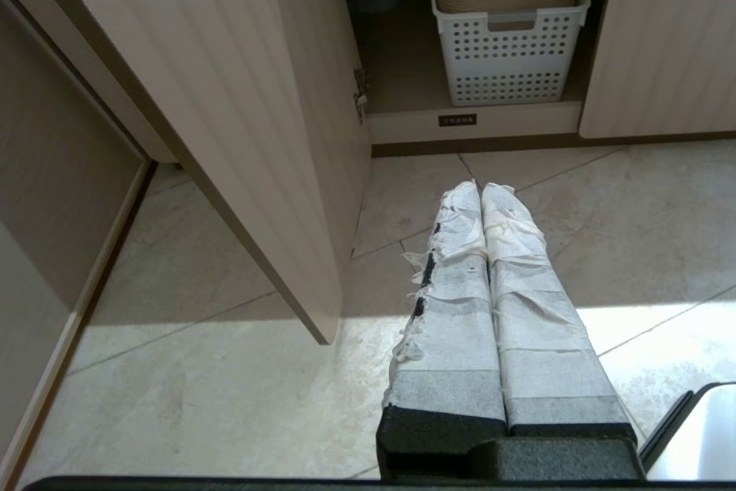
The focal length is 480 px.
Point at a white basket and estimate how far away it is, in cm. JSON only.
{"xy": [506, 65], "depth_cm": 86.3}
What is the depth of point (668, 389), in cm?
68.7
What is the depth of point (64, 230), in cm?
79.6
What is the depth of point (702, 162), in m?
0.919
